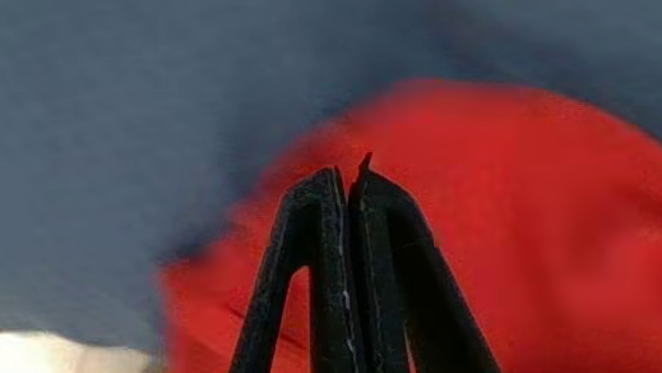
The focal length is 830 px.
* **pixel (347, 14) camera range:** 9.2 in
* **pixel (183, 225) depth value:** 9.7 in
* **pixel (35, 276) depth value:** 10.3 in
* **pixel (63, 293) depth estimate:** 10.5 in
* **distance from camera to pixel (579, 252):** 9.1 in
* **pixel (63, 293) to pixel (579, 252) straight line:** 6.3 in
